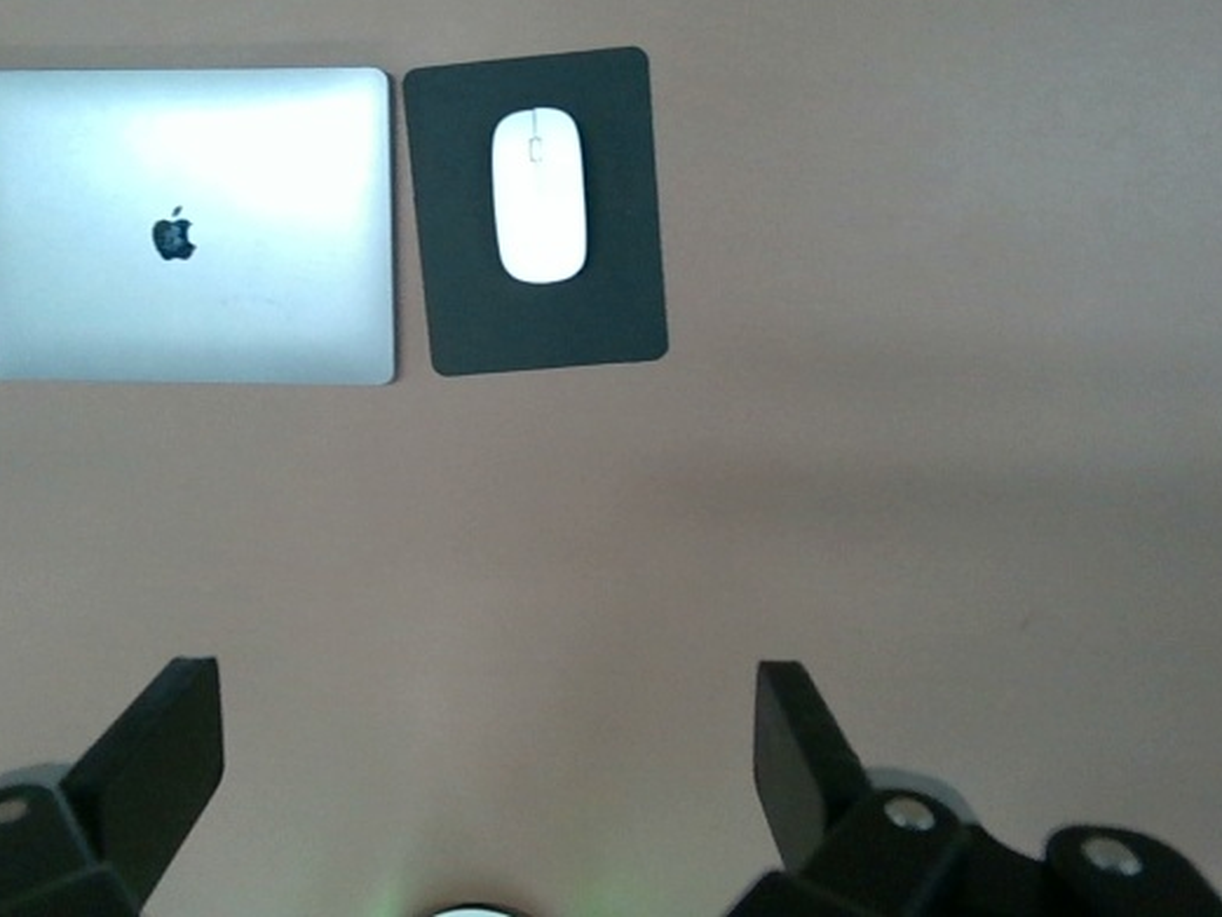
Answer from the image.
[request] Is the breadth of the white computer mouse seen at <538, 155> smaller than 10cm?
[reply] yes
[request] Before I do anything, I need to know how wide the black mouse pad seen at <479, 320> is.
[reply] 16cm
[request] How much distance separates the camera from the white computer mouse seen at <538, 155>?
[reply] 60cm
